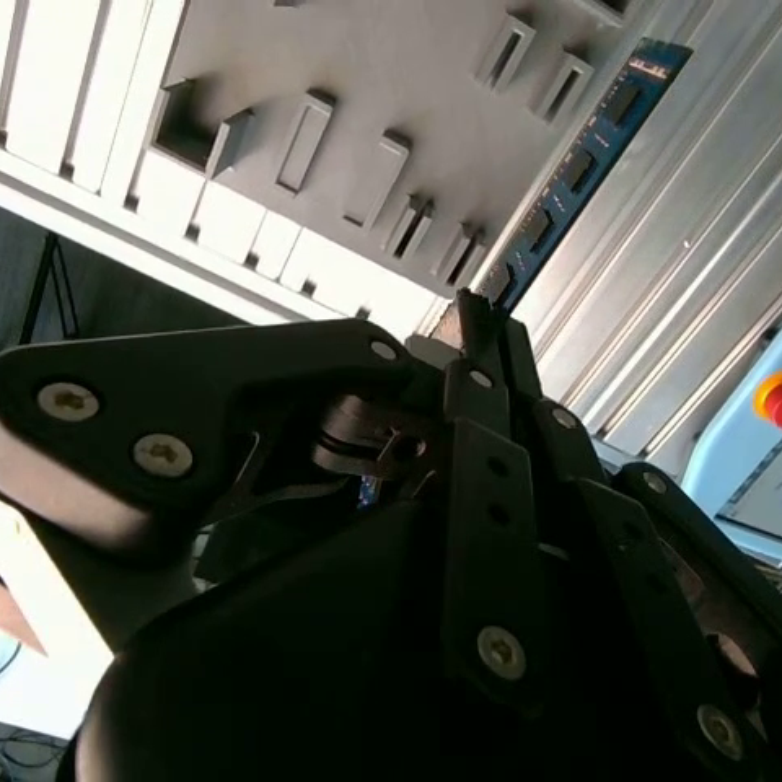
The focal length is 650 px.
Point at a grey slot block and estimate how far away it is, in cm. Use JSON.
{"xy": [311, 121], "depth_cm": 35.7}
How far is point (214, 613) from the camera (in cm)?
6.3
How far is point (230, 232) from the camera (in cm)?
40.8
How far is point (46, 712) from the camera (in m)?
1.863
